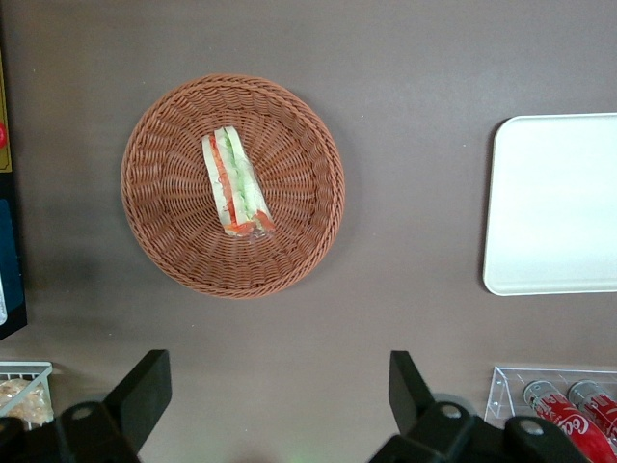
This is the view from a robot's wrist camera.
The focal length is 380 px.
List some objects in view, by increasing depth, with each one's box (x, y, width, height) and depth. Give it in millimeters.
wrapped sandwich: [201, 126, 73, 110], 429 mm
brown wicker basket: [121, 74, 223, 224], 537 mm
white rectangular tray: [484, 113, 133, 182], 554 mm
plastic wrapped bread: [0, 378, 53, 47], 583 mm
white plastic basket: [0, 362, 53, 67], 591 mm
red soda can: [523, 381, 94, 82], 592 mm

